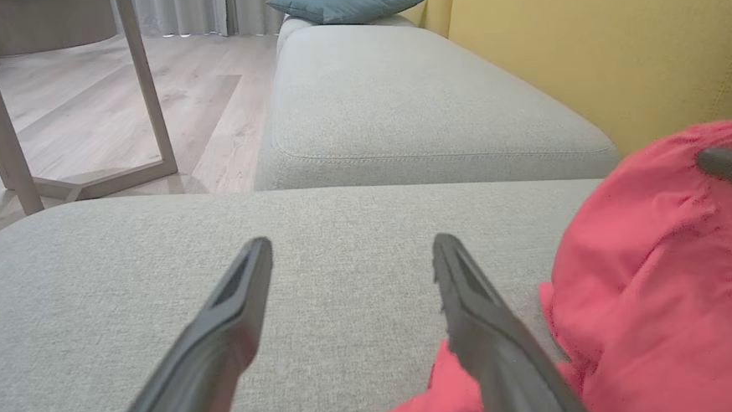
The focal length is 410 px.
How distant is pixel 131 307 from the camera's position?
0.822ft

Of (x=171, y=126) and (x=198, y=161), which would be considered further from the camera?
(x=171, y=126)

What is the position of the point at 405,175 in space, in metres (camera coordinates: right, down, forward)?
(0.054, -0.042, 0.569)

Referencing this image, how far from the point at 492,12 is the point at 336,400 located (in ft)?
3.980

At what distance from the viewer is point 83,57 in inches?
99.32

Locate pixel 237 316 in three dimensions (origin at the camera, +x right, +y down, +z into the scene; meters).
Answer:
(-0.025, 0.021, 0.077)

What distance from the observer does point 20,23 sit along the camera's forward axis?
2.281 feet

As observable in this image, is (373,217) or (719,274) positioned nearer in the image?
(719,274)

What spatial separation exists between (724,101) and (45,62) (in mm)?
3161

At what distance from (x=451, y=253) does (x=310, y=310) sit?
16.9cm

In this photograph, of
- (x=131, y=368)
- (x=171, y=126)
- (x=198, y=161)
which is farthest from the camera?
(x=171, y=126)

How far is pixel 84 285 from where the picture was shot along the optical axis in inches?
10.62

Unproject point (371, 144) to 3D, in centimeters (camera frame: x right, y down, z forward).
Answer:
(0.7, -8.6, 57.7)

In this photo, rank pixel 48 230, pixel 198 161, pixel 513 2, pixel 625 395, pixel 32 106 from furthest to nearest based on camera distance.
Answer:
1. pixel 32 106
2. pixel 198 161
3. pixel 513 2
4. pixel 48 230
5. pixel 625 395

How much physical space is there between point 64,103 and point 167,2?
1873 millimetres

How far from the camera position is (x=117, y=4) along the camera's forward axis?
0.949m

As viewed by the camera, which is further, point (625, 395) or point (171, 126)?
point (171, 126)

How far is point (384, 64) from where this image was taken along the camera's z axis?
2.906 ft

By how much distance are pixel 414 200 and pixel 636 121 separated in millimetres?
487

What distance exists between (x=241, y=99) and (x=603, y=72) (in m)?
1.514

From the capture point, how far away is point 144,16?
319.5 centimetres

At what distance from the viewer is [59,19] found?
0.742m

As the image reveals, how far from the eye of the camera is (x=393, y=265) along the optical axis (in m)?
0.288
